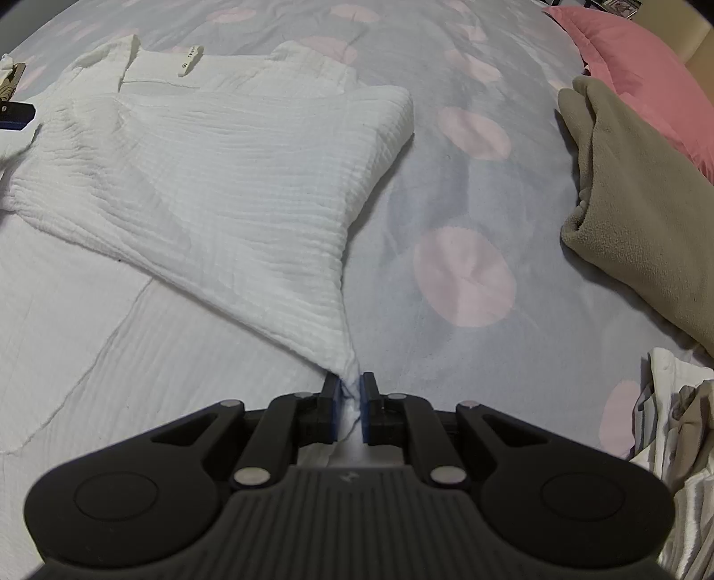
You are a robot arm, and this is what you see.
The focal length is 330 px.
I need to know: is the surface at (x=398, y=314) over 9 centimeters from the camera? Yep
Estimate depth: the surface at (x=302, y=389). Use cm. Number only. 15.1
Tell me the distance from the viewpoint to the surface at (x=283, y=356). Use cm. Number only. 15.6
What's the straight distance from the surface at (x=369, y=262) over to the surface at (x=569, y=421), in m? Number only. 0.162
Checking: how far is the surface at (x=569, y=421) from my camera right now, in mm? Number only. 169
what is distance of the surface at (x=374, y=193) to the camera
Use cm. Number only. 20.7
